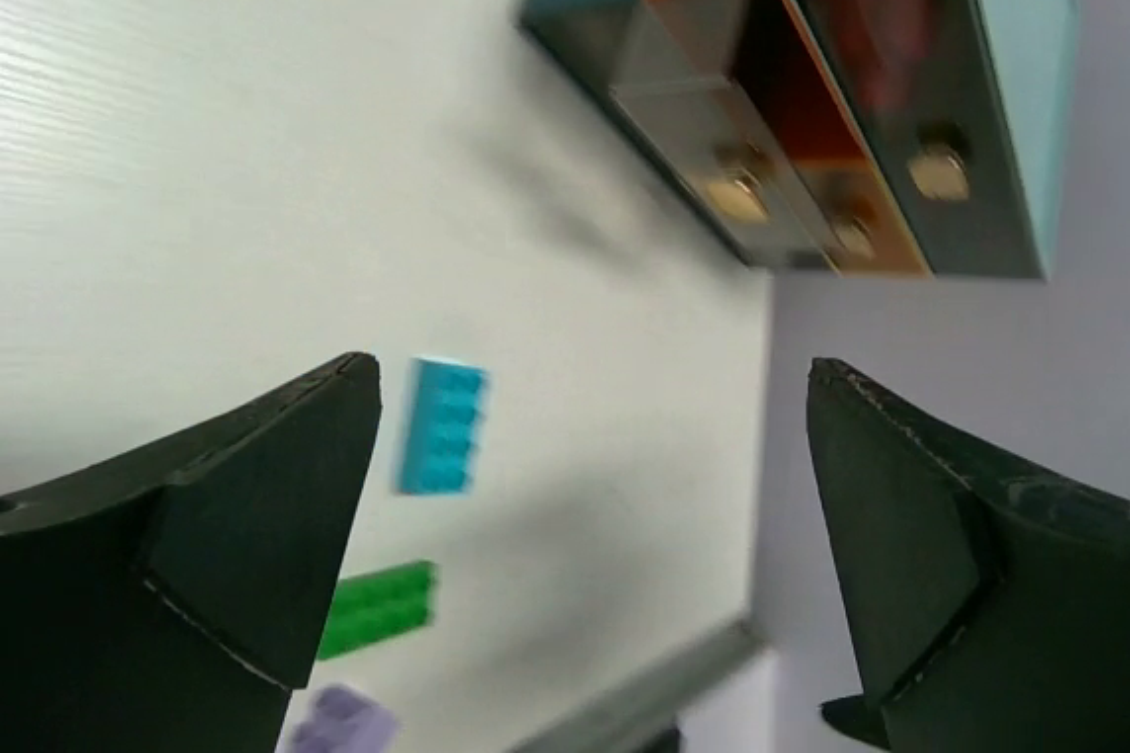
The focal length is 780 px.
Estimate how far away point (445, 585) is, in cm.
40.8
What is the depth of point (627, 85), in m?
0.36
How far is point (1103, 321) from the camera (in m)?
0.63
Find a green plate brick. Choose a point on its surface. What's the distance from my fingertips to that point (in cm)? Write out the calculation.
Where the fingertips would meet: at (589, 373), depth ≈ 14.9 cm
Green plate brick: at (380, 605), depth ≈ 36.4 cm
Ahead = object depth - fingertip depth = 36.4 - 14.9 = 21.5 cm
Right of the fingertips ≈ -10.7 cm
Down from the fingertips ≈ 13.4 cm
Straight-line distance = √(ahead² + right² + down²) = √(21.5² + (-10.7)² + 13.4²) = 27.5 cm
